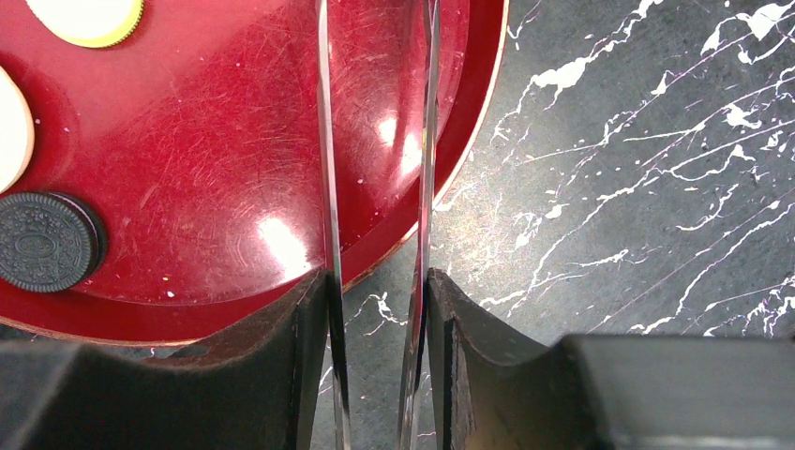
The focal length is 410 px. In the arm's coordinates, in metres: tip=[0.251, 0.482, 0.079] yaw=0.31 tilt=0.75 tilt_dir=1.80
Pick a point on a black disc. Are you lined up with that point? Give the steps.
Black disc: at (51, 246)
Going straight down, the gripper lands at: (374, 260)
Gap right in the image ≈ -0.141 m
Gap up in the image ≈ 0.008 m
Image right, in the arm's axes = (cos(yaw), sin(yaw)) = (cos(0.31), sin(0.31)) = (0.952, 0.305)
Image up, in the arm's axes = (-sin(yaw), cos(yaw)) = (-0.305, 0.952)
Move = gap right · image right + gap up · image up = -0.141 · (0.952, 0.305) + 0.008 · (-0.305, 0.952) = (-0.137, -0.035) m
Target = tip + move = (0.251, 0.482) + (-0.137, -0.035) = (0.114, 0.447) m
Length of the move = √((-0.137)² + (-0.035)²) = 0.141 m
Lined up (within 0.02 m)? 0.141 ≥ 0.02, so no
